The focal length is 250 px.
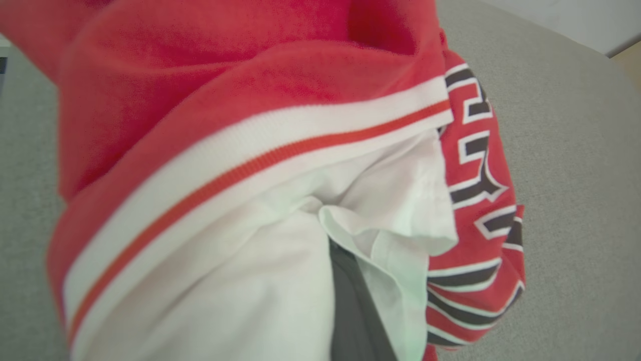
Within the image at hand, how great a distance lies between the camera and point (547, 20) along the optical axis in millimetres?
449

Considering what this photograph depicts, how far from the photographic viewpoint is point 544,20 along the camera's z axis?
0.449 meters

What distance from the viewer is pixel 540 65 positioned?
24.9cm

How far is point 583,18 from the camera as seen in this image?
45.6cm

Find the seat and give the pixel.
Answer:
(561, 150)
